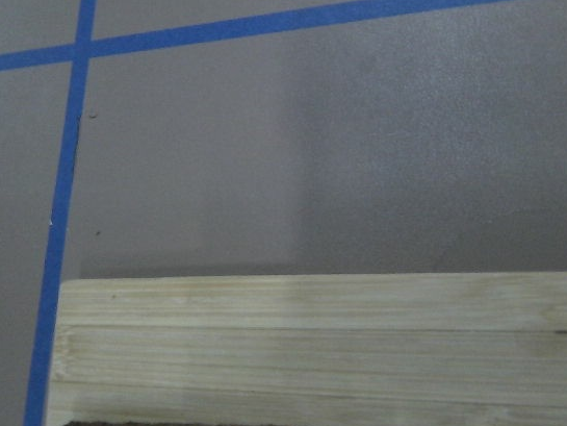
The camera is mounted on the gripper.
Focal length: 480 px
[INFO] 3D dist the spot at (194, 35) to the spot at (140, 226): 9.9 centimeters
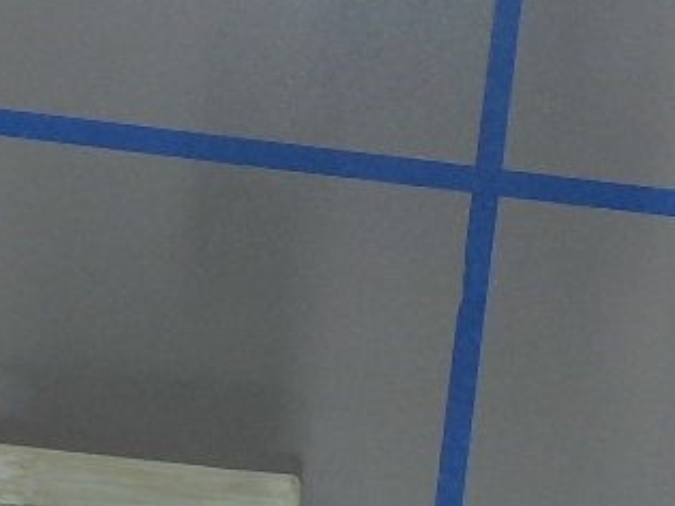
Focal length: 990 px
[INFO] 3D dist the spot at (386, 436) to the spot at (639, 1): 19.3 centimeters
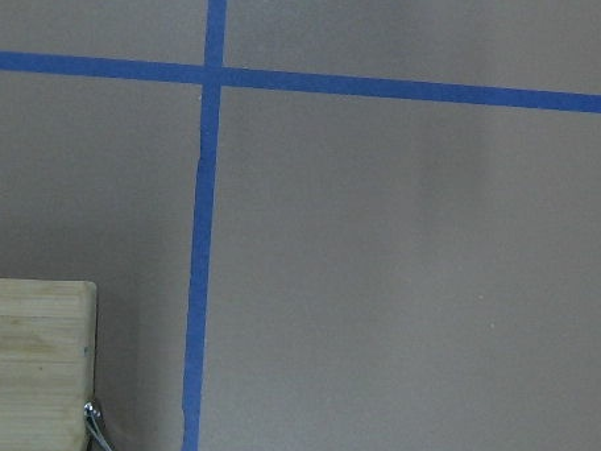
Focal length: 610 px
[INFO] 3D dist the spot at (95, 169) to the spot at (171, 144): 4.4 centimeters
